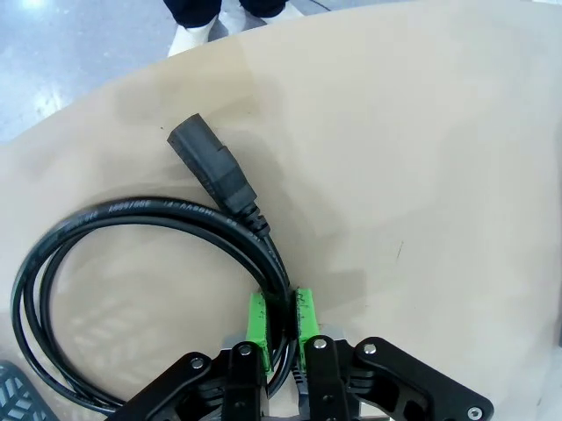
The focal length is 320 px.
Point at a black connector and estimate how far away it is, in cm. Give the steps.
Position in the image: (209, 160)
Edges: (180, 123), (267, 233)
Apparent span = √((267 - 180)² + (233 - 123)²) = 140 px
True span ≈ 6.0 cm
Depth = focal length · true span / apparent span = 320 · 6.0 / 140 = 13.7 cm
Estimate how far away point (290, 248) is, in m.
0.157
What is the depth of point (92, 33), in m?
0.854
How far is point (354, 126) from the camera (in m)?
0.150
